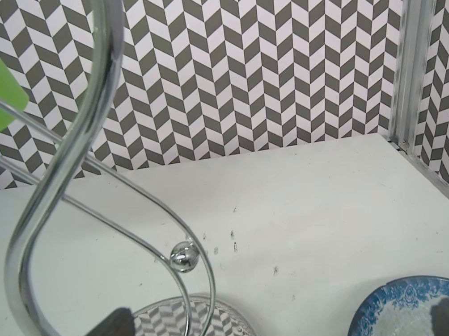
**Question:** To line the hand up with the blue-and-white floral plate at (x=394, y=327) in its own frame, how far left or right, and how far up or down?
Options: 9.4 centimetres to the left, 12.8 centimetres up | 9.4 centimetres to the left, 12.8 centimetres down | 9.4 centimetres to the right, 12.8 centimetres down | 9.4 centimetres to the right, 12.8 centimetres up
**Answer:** 9.4 centimetres to the right, 12.8 centimetres down

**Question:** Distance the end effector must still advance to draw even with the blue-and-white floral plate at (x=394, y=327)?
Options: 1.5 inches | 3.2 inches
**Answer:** 3.2 inches

